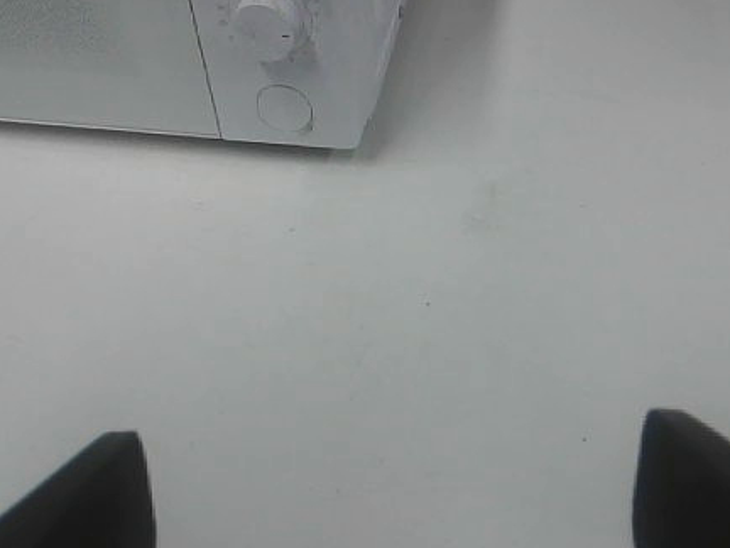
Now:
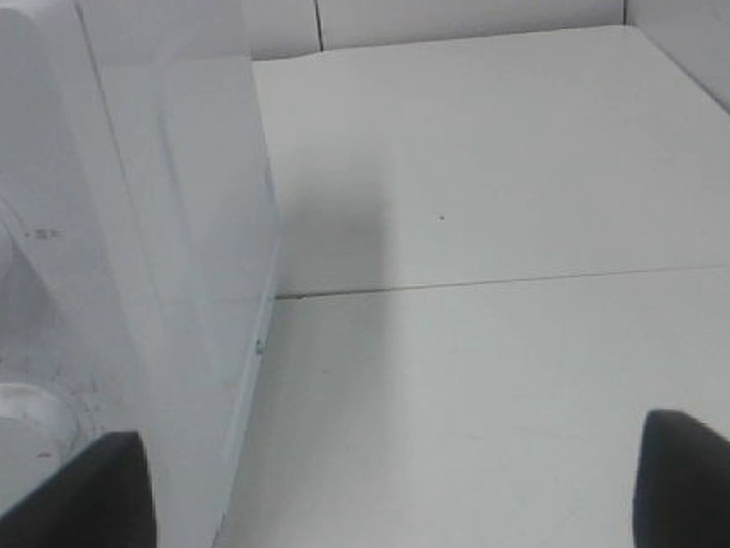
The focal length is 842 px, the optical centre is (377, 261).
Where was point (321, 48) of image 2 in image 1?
out of view
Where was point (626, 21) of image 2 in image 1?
out of view
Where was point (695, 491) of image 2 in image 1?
on the gripper
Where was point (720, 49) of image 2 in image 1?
out of view
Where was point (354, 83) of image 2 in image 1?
out of view
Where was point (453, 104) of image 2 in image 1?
out of view
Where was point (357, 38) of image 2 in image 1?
out of view
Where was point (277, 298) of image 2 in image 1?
out of view
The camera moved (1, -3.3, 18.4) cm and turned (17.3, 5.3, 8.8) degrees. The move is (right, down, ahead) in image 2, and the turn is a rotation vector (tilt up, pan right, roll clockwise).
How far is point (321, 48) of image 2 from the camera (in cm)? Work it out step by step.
Match in image 1: out of view, so can't triangulate
Depth ≈ 93.5 cm
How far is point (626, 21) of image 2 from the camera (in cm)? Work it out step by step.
Match in image 1: out of view, so can't triangulate
Depth ≈ 94.5 cm
